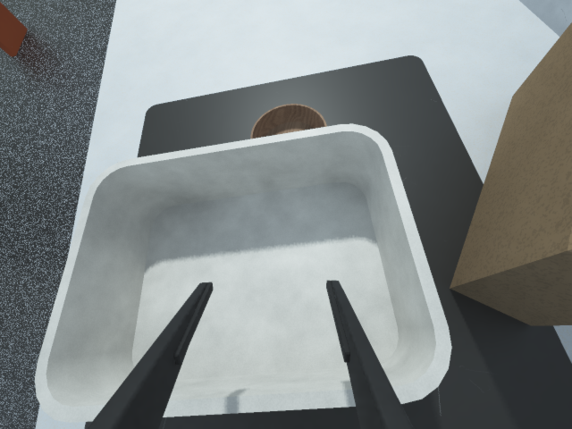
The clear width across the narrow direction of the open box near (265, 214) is 17.3 cm.
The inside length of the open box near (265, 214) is 23.9 cm.
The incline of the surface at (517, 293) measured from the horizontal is 90°.
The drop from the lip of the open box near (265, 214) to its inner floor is 7.9 cm.
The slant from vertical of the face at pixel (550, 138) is 0°.
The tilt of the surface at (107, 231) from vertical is 0°.
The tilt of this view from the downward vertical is 25°.
